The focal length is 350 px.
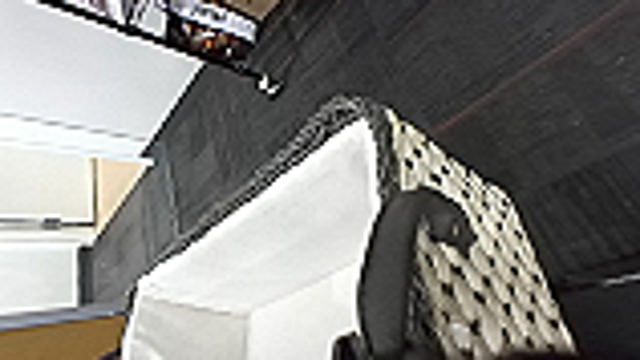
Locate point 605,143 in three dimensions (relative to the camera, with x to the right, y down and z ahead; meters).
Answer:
(0.548, -0.070, 0.683)

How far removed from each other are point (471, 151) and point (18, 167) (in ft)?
10.933

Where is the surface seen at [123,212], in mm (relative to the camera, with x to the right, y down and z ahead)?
(-1442, 238, 2562)

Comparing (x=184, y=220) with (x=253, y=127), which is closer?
(x=253, y=127)

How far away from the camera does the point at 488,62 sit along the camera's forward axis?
854 millimetres

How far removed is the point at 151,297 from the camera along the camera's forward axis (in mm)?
396

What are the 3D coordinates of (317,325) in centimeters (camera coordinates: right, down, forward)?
(-0.2, 14.3, 34.5)

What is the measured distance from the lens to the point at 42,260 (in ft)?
8.988

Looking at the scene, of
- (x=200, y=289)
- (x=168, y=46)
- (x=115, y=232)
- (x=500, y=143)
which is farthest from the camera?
(x=115, y=232)

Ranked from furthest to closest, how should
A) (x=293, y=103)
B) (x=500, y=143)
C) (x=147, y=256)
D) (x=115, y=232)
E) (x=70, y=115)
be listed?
(x=115, y=232) → (x=147, y=256) → (x=70, y=115) → (x=293, y=103) → (x=500, y=143)

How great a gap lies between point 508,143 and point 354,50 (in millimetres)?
581

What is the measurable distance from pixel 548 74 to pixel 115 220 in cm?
287.2

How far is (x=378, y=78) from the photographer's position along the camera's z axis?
42.40 inches

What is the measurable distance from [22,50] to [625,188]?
197.0cm

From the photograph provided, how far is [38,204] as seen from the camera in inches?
109.00

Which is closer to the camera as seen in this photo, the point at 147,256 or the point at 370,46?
the point at 370,46

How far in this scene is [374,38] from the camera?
3.617 ft

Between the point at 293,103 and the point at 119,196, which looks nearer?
the point at 293,103

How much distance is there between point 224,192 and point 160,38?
74.7 cm

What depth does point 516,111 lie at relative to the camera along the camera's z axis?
799mm

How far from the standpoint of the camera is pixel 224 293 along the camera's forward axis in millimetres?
391

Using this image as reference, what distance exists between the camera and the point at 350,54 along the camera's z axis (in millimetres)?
1169

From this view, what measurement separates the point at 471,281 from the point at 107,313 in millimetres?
1627
